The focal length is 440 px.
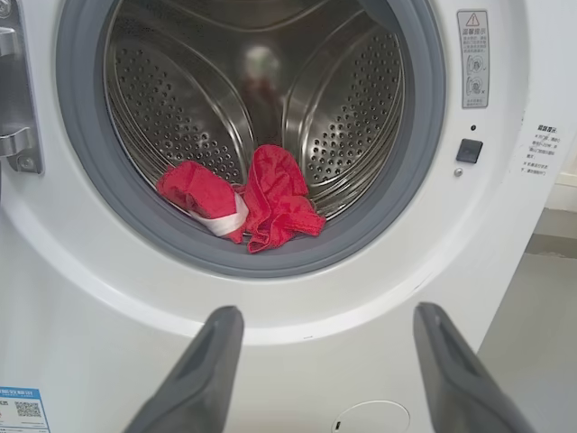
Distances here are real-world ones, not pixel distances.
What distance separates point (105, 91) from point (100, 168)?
67 millimetres

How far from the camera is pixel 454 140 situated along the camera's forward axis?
41.9cm

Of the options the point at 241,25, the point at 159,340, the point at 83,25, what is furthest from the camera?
the point at 241,25

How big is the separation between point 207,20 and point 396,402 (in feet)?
1.86

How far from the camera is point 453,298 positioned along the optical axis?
48.0 centimetres

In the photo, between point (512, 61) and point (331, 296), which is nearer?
point (512, 61)

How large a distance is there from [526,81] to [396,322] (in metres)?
0.28

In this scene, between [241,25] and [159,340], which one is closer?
[159,340]

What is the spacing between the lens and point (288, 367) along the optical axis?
518 millimetres

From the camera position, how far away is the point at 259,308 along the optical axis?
498mm

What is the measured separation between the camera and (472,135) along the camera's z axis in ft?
1.37

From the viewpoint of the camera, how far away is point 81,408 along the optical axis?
0.53 metres

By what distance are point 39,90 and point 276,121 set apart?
359mm

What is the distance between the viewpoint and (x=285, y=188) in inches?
21.28

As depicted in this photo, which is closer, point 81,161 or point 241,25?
point 81,161

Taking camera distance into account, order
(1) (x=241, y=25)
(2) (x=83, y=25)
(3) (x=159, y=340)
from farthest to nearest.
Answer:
1. (1) (x=241, y=25)
2. (3) (x=159, y=340)
3. (2) (x=83, y=25)

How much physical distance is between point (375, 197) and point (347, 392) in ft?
0.86

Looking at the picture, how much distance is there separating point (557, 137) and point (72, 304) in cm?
50.4

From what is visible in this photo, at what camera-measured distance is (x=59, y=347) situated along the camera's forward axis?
1.596ft

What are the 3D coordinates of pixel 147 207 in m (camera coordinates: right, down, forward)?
(-0.137, -0.007, 0.445)

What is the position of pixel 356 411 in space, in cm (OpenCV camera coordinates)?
(8.9, 26.0, 56.4)

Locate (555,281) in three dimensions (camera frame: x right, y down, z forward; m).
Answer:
(0.721, 0.178, 1.132)

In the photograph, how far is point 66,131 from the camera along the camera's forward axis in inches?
15.62
